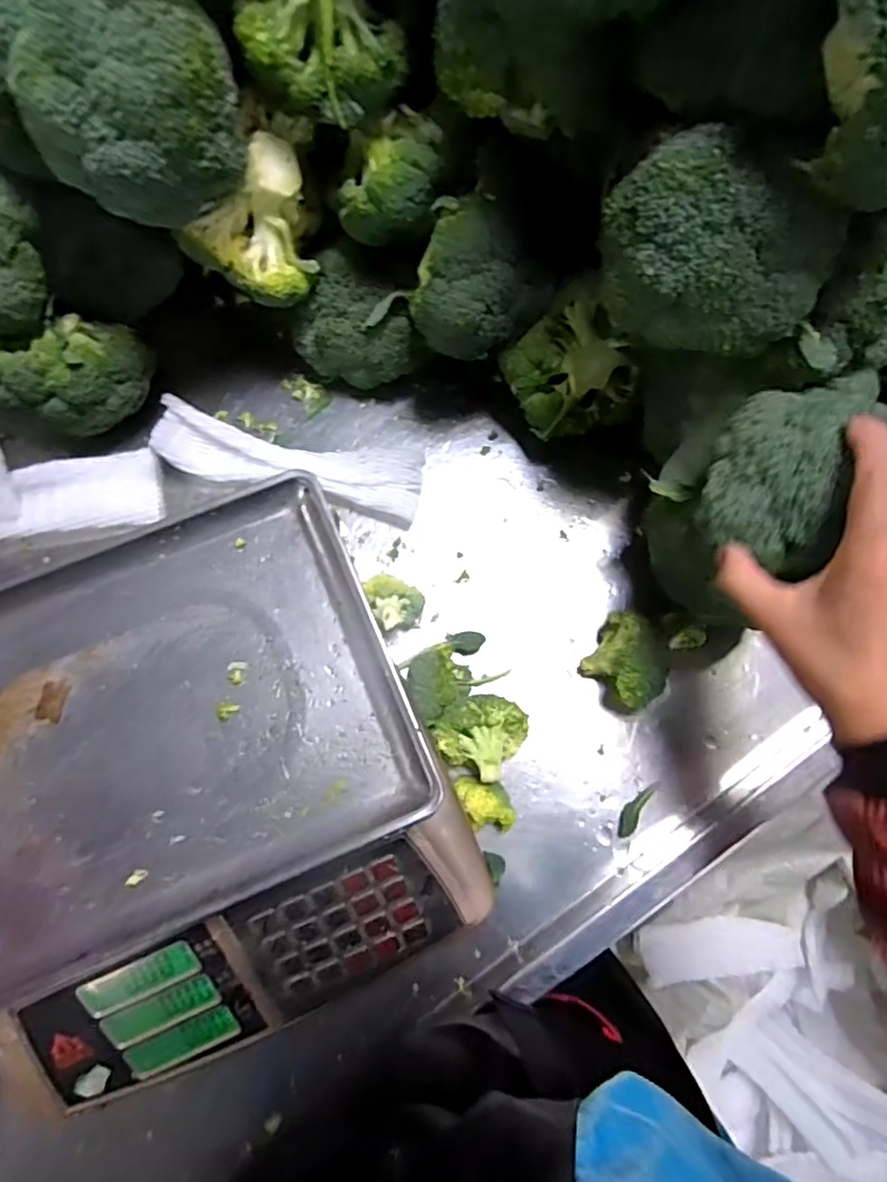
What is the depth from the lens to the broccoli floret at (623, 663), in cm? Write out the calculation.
Edge pixels: (600, 629), (660, 694)
True size across the view: about 7.1 cm
Size in pixels = sqrt((660 - 600)^2 + (694 - 629)^2) = 88 px
Focal length: about 630 px
Distance from the camera = focal length * true size / size in pixels = 630 * 7.1 / 88 = 50.8 cm
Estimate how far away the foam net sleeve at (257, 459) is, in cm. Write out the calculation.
Edge pixels: (152, 428), (420, 494)
True size across the view: about 24.1 cm
Size in pixels = sqrt((420 - 152)^2 + (494 - 428)^2) = 276 px
Distance from the camera = focal length * true size / size in pixels = 630 * 24.1 / 276 = 55.0 cm
